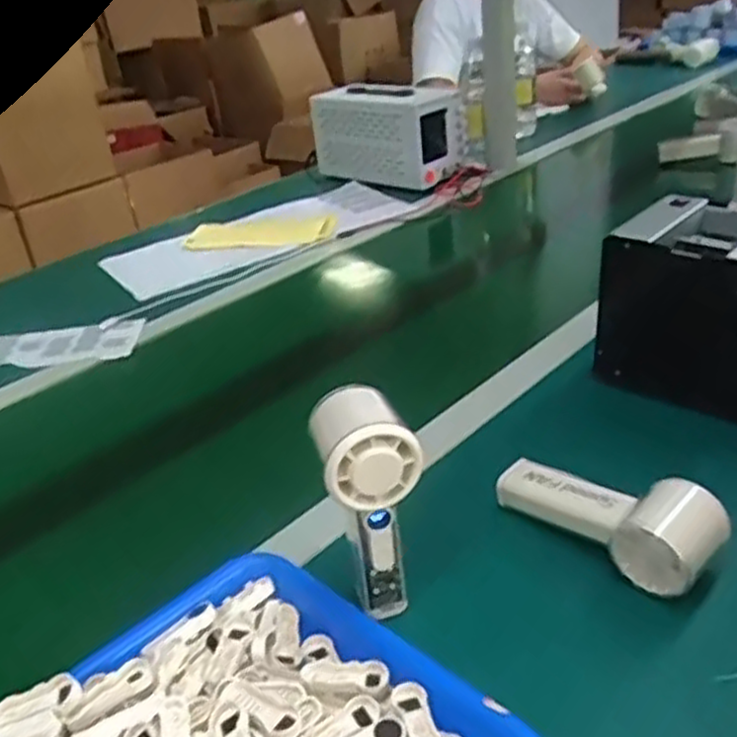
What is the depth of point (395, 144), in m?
1.34
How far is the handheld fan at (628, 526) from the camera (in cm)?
53.5
